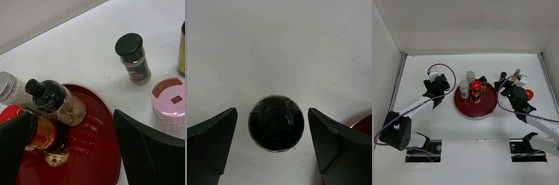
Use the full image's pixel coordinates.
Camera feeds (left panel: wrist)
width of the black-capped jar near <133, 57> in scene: 37 mm
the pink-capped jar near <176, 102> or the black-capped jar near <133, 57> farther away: the black-capped jar
